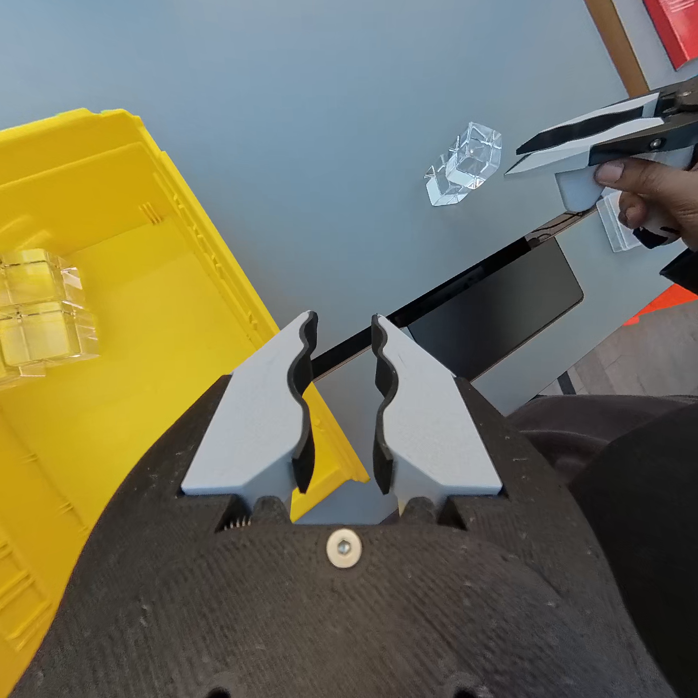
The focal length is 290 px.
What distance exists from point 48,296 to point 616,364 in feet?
6.666

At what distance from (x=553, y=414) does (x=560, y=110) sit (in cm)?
42.9

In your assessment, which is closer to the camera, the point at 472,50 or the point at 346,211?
the point at 346,211

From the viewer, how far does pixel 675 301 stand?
1.265 metres

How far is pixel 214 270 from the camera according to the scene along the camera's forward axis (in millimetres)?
229

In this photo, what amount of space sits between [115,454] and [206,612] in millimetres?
266

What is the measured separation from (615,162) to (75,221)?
41.9cm

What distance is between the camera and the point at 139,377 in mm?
250

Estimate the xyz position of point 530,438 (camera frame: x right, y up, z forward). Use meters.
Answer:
(0.180, -0.089, 0.291)

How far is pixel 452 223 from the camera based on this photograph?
35.2 centimetres

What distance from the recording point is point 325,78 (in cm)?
32.3

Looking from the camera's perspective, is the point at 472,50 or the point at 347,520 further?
the point at 472,50

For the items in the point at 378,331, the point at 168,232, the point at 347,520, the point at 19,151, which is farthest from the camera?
the point at 347,520

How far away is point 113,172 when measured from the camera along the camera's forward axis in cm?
20.4

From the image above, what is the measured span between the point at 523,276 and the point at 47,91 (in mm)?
514

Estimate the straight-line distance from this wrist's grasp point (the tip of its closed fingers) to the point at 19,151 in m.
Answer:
0.209

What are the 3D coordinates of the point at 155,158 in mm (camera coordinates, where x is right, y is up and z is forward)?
(-127, 125, 193)

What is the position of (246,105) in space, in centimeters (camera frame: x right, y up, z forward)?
(-10.4, 24.8, 29.7)

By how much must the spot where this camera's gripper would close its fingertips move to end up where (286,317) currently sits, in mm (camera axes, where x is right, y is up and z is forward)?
(-62, 16, 138)

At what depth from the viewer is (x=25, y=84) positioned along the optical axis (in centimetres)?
24.8

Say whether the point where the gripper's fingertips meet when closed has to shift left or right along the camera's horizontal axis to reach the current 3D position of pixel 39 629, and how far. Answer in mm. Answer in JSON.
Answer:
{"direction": "left", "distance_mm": 181}

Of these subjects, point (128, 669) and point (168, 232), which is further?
point (168, 232)

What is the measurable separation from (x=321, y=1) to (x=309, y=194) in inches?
9.05

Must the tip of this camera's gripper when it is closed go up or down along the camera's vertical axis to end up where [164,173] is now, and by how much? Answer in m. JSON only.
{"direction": "up", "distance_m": 0.102}

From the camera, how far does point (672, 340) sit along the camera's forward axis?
1.609 metres

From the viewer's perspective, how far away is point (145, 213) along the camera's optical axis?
247mm

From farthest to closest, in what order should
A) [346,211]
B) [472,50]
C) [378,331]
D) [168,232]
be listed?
1. [472,50]
2. [346,211]
3. [168,232]
4. [378,331]
